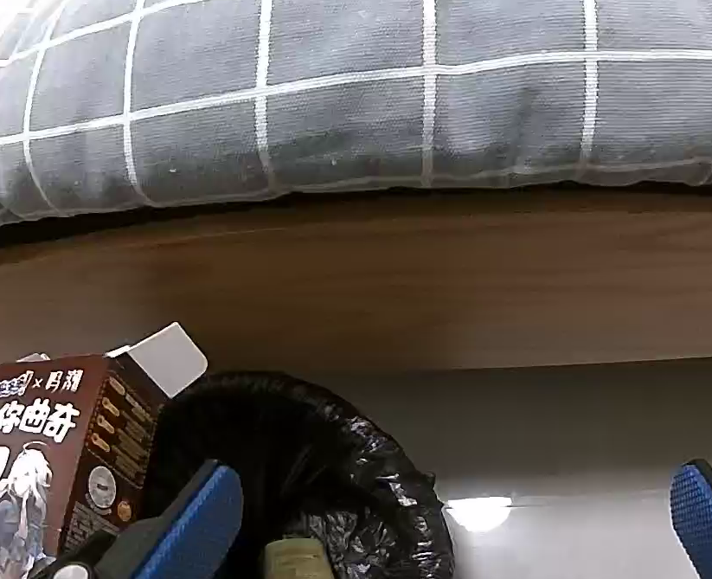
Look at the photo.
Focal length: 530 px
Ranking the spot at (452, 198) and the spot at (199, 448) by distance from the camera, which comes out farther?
the spot at (199, 448)
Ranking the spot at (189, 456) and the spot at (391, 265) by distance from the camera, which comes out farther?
the spot at (189, 456)
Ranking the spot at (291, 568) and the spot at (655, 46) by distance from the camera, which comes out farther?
the spot at (291, 568)
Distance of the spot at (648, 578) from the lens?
0.437 m
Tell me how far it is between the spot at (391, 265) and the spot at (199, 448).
0.264 m
